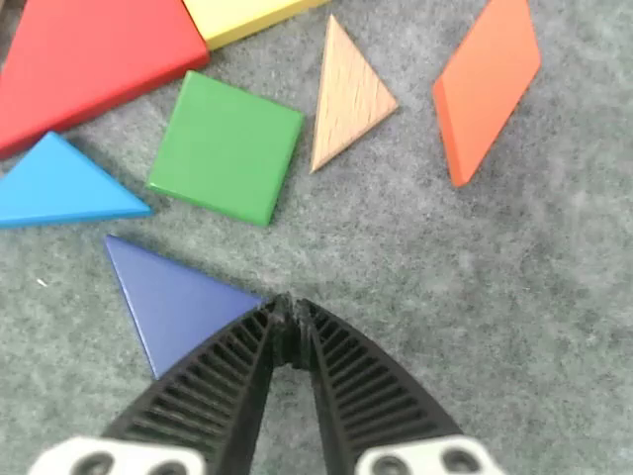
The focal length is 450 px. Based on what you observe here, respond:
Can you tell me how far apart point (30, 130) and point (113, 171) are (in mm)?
23

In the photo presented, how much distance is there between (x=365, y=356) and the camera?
95 mm

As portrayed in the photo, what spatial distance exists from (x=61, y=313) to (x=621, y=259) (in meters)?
0.179

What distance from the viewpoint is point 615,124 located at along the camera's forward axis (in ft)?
0.518

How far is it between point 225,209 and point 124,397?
60 mm

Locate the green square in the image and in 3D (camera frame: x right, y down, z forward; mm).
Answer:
(226, 146), at (-24, -24, 127)

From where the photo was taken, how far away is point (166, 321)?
12.2 cm

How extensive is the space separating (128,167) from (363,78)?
75 mm

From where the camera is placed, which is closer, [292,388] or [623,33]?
[292,388]

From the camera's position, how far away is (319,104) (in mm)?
135

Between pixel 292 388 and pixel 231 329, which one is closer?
pixel 231 329

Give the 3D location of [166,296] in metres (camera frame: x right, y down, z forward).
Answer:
(-0.039, 0.018, 0.122)

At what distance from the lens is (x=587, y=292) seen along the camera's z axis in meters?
0.151

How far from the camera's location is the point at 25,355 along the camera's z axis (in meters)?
0.124

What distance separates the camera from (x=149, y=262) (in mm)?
122

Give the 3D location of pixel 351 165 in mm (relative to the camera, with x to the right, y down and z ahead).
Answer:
(13, -21, 144)

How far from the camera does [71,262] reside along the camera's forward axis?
128mm

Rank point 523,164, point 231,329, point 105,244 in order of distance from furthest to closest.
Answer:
1. point 523,164
2. point 105,244
3. point 231,329
